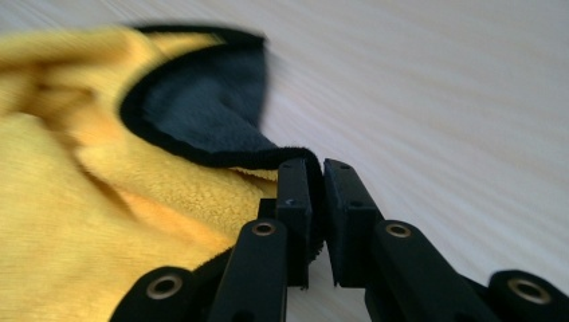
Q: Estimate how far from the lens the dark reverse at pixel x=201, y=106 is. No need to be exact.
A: 16 centimetres
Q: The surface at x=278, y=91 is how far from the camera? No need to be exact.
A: 18 centimetres
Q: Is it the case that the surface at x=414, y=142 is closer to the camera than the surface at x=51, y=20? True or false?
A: True
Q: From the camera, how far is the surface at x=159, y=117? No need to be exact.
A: 16 centimetres
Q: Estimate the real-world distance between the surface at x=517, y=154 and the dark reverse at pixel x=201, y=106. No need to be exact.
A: 17 centimetres
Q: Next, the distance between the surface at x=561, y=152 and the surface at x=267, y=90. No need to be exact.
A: 16 centimetres
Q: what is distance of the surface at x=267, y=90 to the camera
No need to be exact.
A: 18 centimetres
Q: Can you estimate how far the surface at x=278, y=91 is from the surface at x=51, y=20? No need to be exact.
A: 20 centimetres
